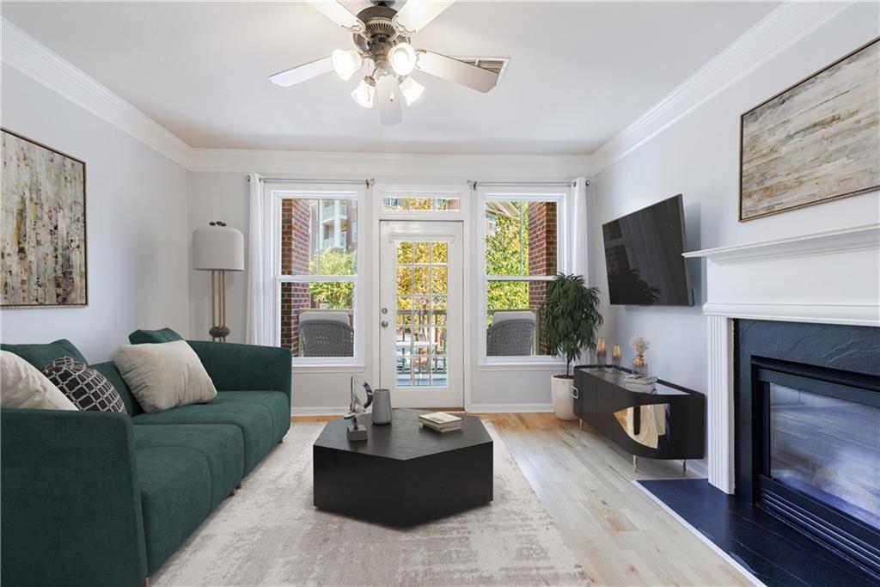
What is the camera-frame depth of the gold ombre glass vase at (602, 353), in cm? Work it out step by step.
Edge pixels: (601, 337), (601, 367)
True span across the view: about 25.0 cm
Span in the image = 367 - 337 = 30 px
Focal length: about 490 px
Distance = focal length * true span / span in the image = 490 * 25.0 / 30 = 408.3 cm
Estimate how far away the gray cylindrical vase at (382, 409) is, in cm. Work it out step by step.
Edge pixels: (382, 388), (381, 425)
True span across the view: about 21.5 cm
Span in the image = sqrt((382 - 381)^2 + (425 - 388)^2) = 37 px
Distance = focal length * true span / span in the image = 490 * 21.5 / 37 = 284.7 cm
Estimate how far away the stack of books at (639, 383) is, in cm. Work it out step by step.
Edge pixels: (622, 379), (656, 384)
True span across the view: about 22.2 cm
Span in the image = sqrt((656 - 622)^2 + (384 - 379)^2) = 34 px
Distance = focal length * true span / span in the image = 490 * 22.2 / 34 = 319.9 cm
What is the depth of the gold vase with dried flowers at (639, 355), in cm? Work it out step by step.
Edge pixels: (639, 335), (639, 374)
True span across the view: about 27.5 cm
Span in the image = 374 - 335 = 39 px
Distance = focal length * true span / span in the image = 490 * 27.5 / 39 = 345.5 cm
